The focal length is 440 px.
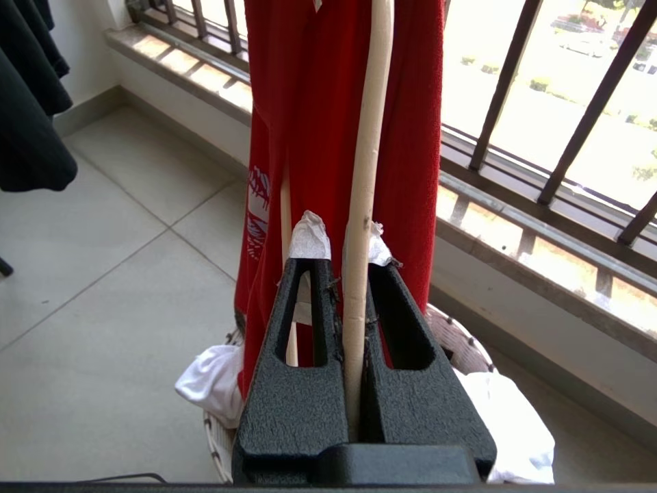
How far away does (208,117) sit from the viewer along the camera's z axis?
1229mm

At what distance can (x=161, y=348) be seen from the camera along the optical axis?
39.07 inches

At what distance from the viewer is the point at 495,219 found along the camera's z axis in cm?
83.4

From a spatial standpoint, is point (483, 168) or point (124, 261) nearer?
point (483, 168)

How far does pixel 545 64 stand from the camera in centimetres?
70.0

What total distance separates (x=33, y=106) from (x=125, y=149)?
103.3 cm

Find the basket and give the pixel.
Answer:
(473,342)

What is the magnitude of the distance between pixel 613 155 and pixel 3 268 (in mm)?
1383

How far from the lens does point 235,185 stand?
4.373ft

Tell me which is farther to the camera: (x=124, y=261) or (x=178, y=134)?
(x=178, y=134)

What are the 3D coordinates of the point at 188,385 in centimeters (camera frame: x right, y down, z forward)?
(-18.7, 18.5, 57.8)

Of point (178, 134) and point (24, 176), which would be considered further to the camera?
point (178, 134)

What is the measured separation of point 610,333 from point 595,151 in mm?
293

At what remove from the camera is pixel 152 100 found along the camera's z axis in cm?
143.1

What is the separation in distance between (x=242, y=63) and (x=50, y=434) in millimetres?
969

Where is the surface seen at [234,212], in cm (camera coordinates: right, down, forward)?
(-27.4, -9.8, 126.5)

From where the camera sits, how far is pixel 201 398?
0.571m

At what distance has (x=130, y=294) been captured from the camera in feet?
3.561
